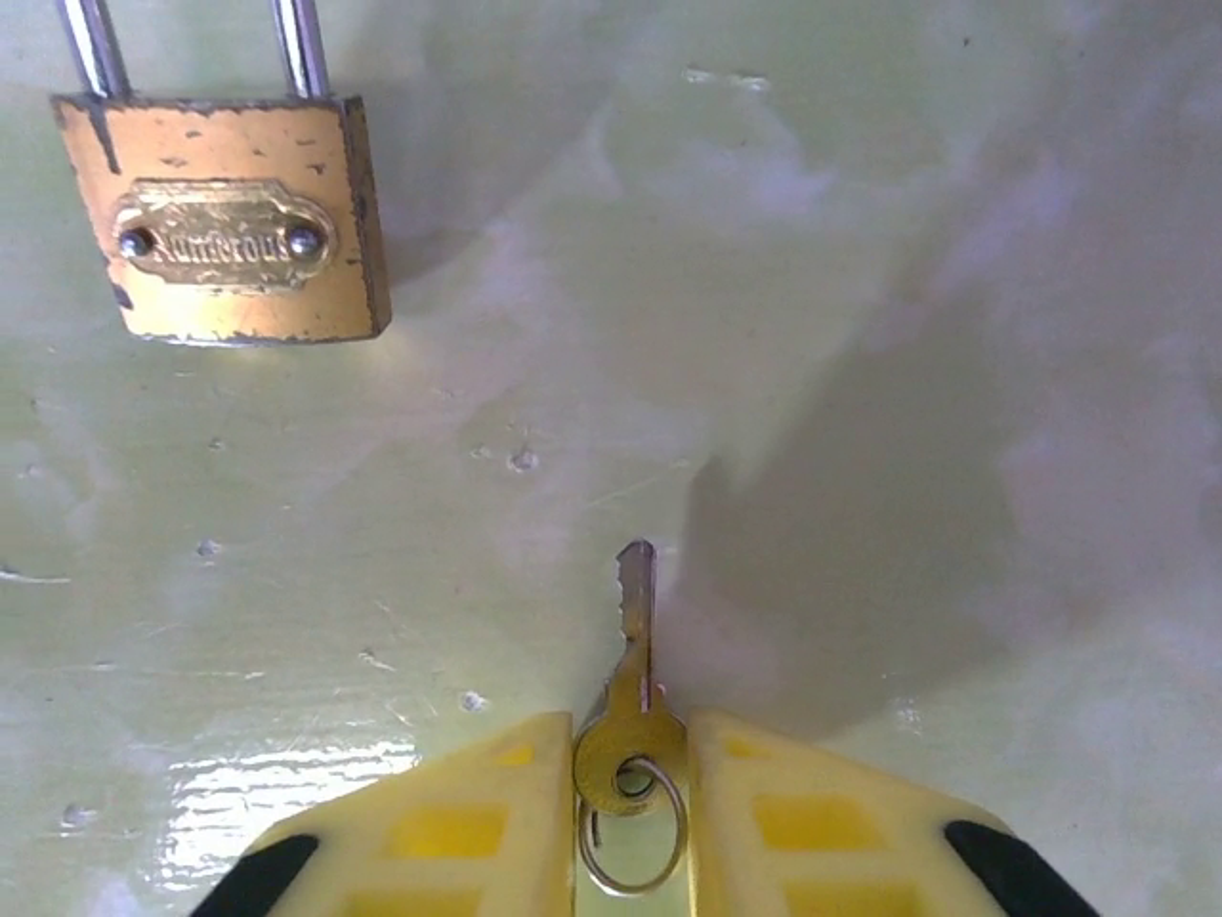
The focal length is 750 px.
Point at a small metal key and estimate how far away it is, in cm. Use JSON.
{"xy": [634, 725], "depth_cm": 9.1}
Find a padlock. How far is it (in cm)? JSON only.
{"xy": [231, 209], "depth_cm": 7.7}
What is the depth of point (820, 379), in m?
0.095
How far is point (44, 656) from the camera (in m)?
0.096
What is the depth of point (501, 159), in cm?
9.5
